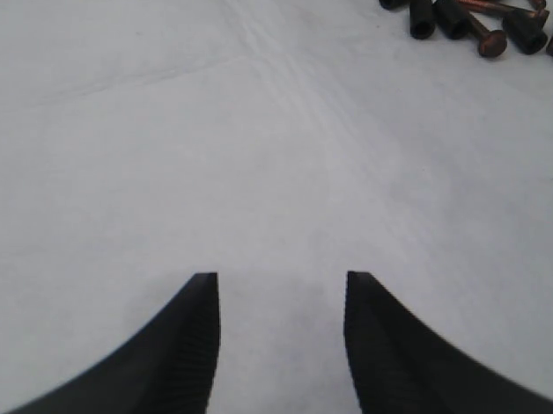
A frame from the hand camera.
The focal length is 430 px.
> So how far away from us is the white cloth at (x=258, y=155) in this picture? In millimeters, please.
259
> So how far away from us is the surface at (x=508, y=149) in this picture? In millimeters, please.
269
> So how far away from us is the surface at (x=446, y=48) in this picture? In millimeters, please.
326
